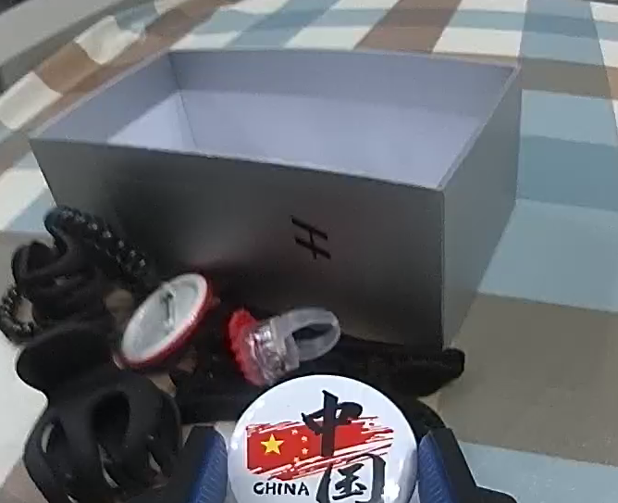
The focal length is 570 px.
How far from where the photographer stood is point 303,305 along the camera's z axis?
7.66 inches

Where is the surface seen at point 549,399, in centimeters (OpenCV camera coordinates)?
(7.3, 4.4, 15.8)

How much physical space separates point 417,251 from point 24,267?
0.437 ft

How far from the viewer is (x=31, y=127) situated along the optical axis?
42.4cm

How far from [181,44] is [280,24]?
0.316ft

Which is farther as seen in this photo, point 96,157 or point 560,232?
point 560,232

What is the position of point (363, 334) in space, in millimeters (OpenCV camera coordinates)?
(18, 28, 188)

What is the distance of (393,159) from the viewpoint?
0.255 meters

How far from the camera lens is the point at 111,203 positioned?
20.6cm

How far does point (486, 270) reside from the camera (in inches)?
8.14

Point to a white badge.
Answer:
[321,460]

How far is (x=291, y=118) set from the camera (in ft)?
0.868

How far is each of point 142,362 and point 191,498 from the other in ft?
0.339

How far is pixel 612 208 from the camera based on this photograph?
225 millimetres

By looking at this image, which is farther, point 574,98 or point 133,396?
point 574,98

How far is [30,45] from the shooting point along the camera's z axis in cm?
49.0

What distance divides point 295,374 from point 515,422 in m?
0.067

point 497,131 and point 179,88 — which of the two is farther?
point 179,88
